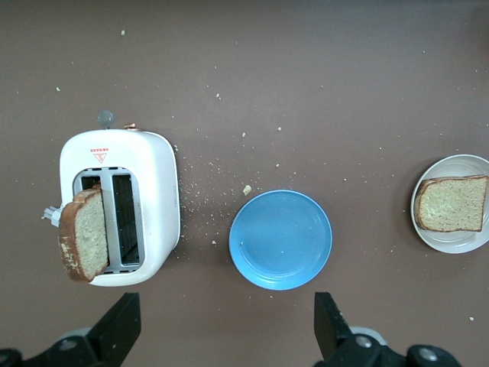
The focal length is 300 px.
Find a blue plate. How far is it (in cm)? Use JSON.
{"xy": [280, 239], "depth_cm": 58.3}
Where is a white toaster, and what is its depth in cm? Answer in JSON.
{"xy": [156, 177], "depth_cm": 41.6}
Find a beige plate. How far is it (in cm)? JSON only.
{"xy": [458, 241], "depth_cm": 59.7}
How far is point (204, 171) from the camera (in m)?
0.565
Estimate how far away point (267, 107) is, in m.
0.556
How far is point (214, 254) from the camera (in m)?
0.586
